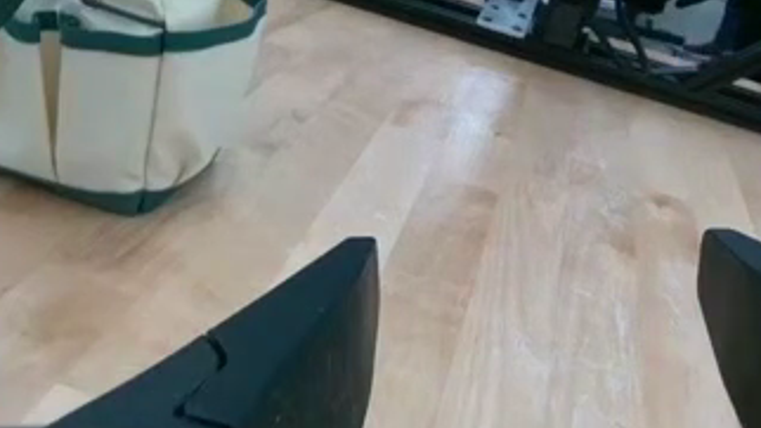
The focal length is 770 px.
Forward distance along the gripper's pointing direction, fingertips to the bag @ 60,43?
22.9 centimetres.
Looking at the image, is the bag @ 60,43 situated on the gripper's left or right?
Left.
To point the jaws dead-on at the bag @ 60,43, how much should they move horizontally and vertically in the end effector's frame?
18.7 centimetres left, 2.5 centimetres down.
